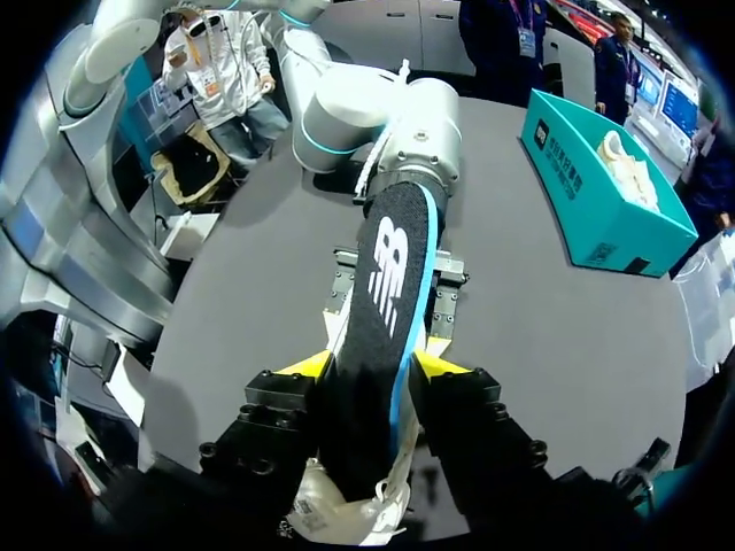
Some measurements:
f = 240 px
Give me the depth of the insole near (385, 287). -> Approx. 119 mm
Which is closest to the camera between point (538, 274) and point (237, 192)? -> Point (538, 274)
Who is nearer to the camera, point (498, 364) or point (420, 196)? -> Point (420, 196)
